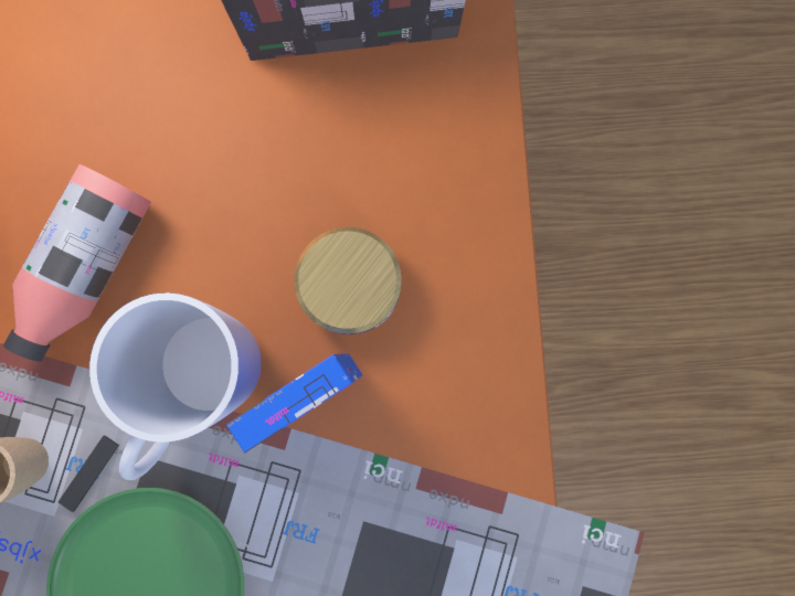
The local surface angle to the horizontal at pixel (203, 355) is 0 degrees.
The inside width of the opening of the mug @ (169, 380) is 9 centimeters.
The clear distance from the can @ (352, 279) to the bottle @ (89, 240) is 13 centimeters.
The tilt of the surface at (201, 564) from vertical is 90 degrees.
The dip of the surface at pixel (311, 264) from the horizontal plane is 0 degrees.
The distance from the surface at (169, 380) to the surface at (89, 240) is 13 centimeters.
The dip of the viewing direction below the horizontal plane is 85 degrees.
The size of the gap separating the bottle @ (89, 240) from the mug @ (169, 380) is 5 centimeters.
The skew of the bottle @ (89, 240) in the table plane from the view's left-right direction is 63 degrees.
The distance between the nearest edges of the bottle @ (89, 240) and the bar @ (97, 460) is 8 centimeters.
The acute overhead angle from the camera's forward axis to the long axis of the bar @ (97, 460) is 29 degrees.
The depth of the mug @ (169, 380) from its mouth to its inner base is 11 centimeters.
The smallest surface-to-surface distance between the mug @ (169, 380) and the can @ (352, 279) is 5 centimeters.
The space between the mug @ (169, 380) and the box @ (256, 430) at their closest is 1 centimeter.
